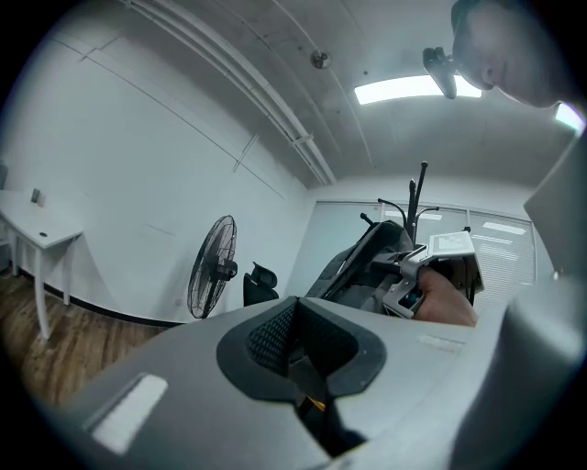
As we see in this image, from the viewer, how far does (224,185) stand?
1381 millimetres

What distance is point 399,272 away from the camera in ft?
0.613

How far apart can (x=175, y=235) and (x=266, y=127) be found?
69.28 inches

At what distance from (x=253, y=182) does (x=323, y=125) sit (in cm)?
129.7

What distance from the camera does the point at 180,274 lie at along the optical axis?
113.8 cm

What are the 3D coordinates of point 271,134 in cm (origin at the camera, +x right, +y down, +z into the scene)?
(-32.0, -140.5, 172.9)

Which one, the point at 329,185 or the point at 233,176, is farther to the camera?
the point at 329,185

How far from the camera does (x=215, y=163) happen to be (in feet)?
4.181

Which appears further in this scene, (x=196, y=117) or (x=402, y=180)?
(x=402, y=180)

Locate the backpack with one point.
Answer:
(363, 261)

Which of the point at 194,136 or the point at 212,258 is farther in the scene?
the point at 194,136

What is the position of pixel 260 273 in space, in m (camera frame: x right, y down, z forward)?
(-0.298, 0.352, 1.158)

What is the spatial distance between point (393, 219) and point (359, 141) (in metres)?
1.562

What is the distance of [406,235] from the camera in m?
0.259

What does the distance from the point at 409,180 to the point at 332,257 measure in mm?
1475

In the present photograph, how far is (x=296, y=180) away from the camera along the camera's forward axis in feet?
7.253

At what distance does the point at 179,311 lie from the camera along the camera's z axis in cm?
112.7

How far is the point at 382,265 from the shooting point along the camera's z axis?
0.732ft
